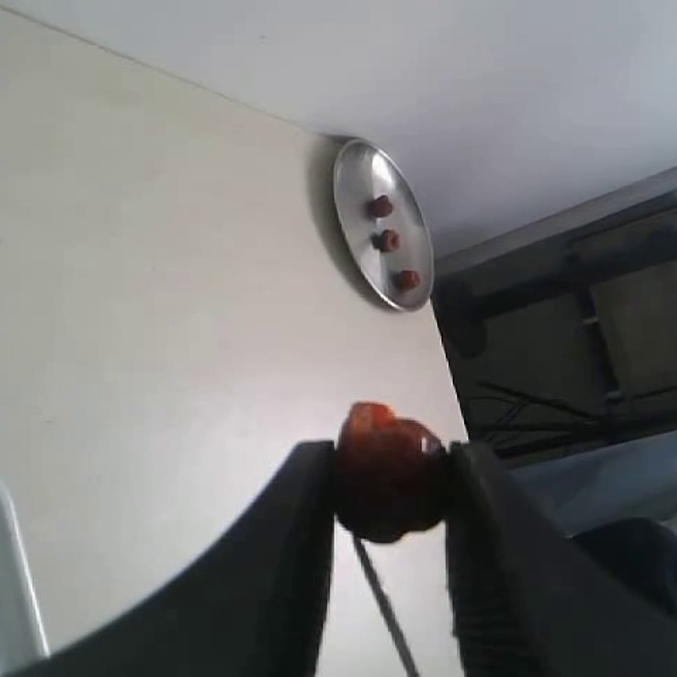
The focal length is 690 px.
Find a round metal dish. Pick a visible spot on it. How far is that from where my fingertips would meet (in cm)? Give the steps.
Where the fingertips would meet: at (398, 491), depth ≈ 12.0 cm
Round metal dish: at (357, 199), depth ≈ 78.6 cm
Forward = object depth − fingertip depth = 78.6 − 12.0 = 66.6 cm
Right of the fingertips ≈ -3.8 cm
Down from the fingertips ≈ -15.3 cm
Straight-line distance = √(forward² + right² + down²) = √(66.6² + (-3.8)² + (-15.3)²) = 68.4 cm
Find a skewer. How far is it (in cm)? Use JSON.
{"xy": [381, 600], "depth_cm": 60.3}
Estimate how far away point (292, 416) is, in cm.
57.5
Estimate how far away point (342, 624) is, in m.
0.549
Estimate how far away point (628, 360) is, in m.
3.549
